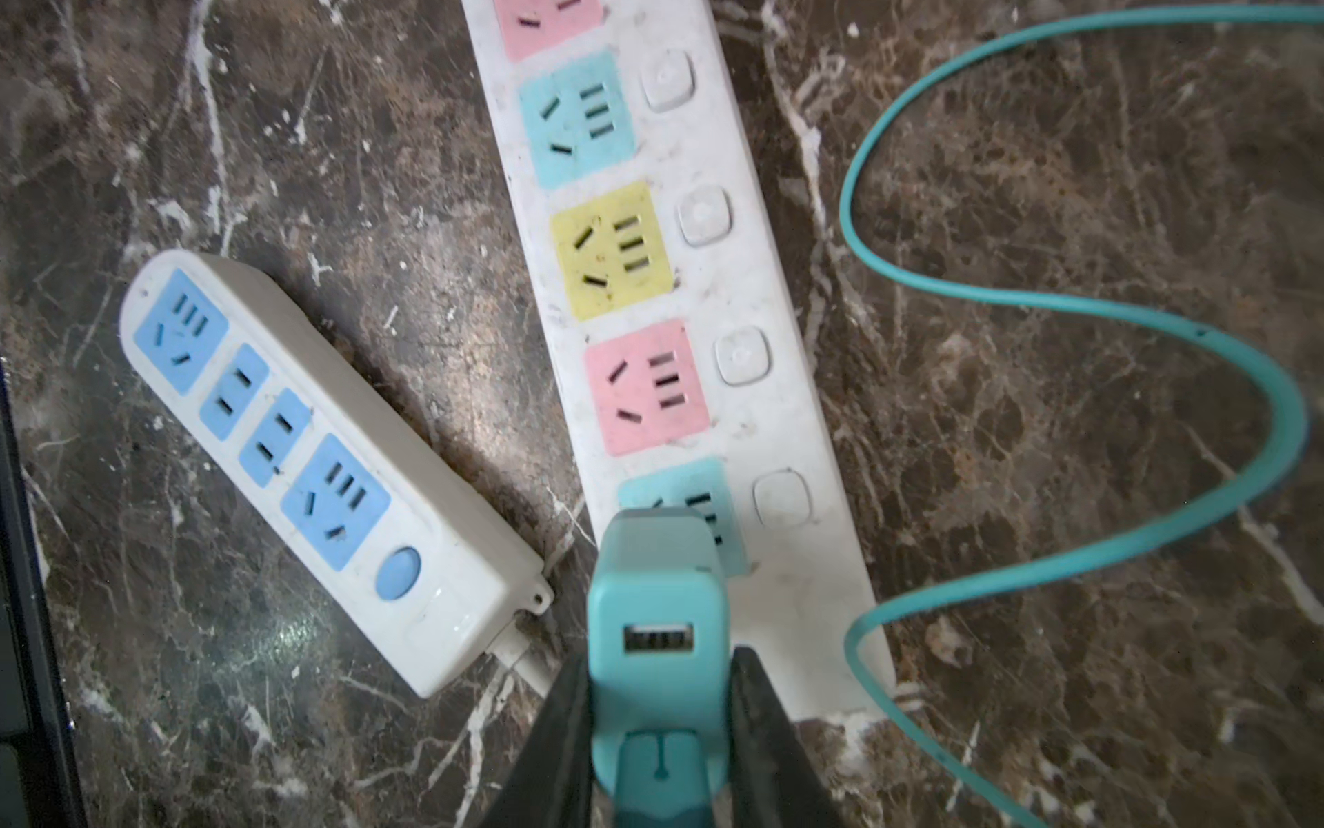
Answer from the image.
1. Give the true size of the white power strip @ x=393, y=530 along its longest axis.
7.8 inches
2. Out of the white power strip @ x=393, y=530 and the teal plug, which one is the farther away?
the white power strip
